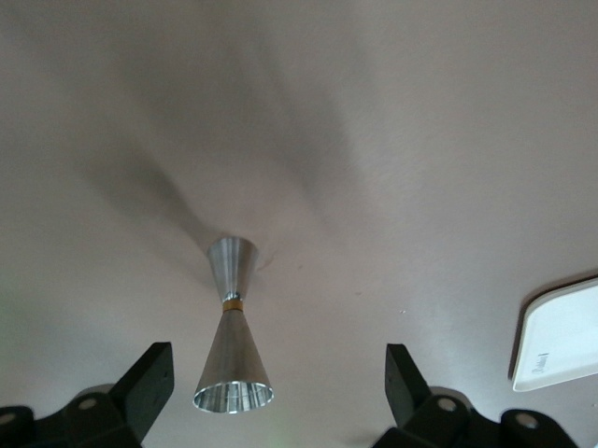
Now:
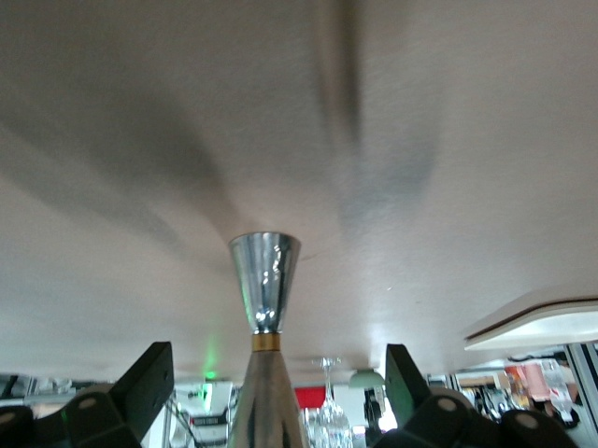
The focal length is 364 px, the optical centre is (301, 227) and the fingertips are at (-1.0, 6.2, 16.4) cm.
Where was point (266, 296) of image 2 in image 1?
[232, 274]
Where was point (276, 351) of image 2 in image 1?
[239, 310]
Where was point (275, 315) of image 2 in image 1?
[238, 285]
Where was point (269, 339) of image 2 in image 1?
[234, 300]
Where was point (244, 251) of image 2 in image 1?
[216, 249]
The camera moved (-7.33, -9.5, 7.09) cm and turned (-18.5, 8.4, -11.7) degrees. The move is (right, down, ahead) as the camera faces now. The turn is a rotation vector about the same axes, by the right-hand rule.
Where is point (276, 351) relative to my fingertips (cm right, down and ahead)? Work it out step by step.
In image 1: (239, 310)
Lens distortion: small
Without the rotation = (239, 310) rotated by (18.5, -8.4, 11.7) degrees = (180, 172)
Disparity in y = 172 - 351 = -179 px
Pixels from centre = 172 - 227 = -55 px
Depth = (focal length * move down - pixels from centre * move ahead) / disparity = (364 * (-9.5) - (-55) * 7.09) / (-179) = (-3458 - (-389.95)) / (-179) = -3068.05 / (-179) = 17.1 cm
Right of the camera = (x - centre x) * depth / focal length = (276 - 301) * 17.1 / 364 = -1.2 cm
Down from the camera = (y - centre y) * depth / focal length = (351 - 227) * 17.1 / 364 = 5.8 cm
Offset = (right, down, depth) - fingertips = (-1.2, 5.8, 17.1) - (-1.0, 6.2, 16.4) = (-0.2, -0.4, 0.7) cm
Between the fingers? maybe
